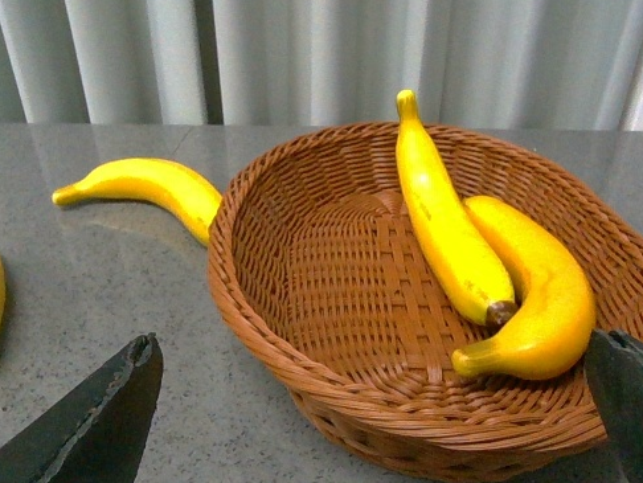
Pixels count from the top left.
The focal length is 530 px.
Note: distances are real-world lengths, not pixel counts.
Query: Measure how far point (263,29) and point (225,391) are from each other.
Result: 480 millimetres
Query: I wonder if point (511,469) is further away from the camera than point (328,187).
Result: no
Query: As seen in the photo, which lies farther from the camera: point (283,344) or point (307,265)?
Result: point (307,265)
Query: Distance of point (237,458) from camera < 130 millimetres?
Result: no
